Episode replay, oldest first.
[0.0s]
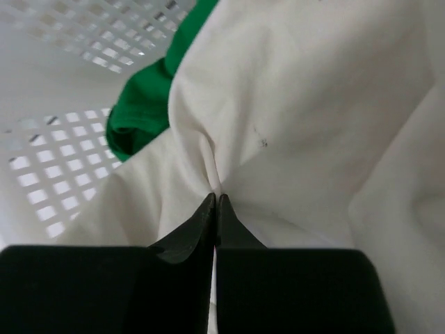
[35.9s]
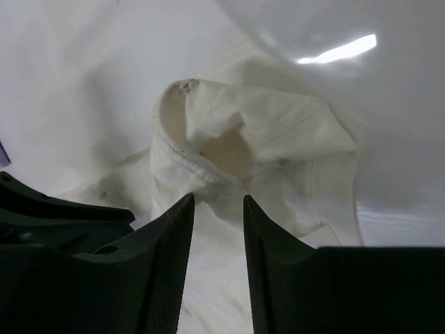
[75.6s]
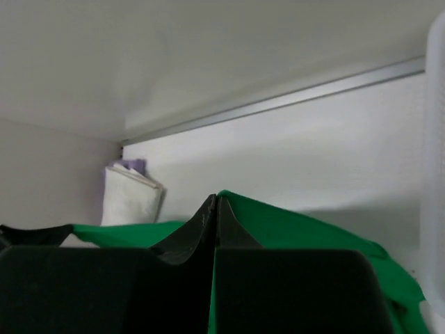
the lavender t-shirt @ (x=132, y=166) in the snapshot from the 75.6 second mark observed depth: 827 mm
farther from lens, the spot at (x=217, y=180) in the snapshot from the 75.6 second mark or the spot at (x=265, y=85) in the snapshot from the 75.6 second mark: the spot at (x=217, y=180) in the snapshot from the 75.6 second mark
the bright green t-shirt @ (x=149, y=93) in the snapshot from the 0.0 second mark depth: 171 mm
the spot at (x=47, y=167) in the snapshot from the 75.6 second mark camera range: 800 mm
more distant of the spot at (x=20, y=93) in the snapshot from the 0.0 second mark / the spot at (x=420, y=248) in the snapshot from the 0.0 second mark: the spot at (x=20, y=93) in the snapshot from the 0.0 second mark
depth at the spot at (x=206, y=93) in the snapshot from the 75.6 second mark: 550 mm
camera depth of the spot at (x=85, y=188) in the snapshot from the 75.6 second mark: 881 mm
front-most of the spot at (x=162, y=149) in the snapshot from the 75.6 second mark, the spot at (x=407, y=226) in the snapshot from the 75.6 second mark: the spot at (x=407, y=226) in the snapshot from the 75.6 second mark
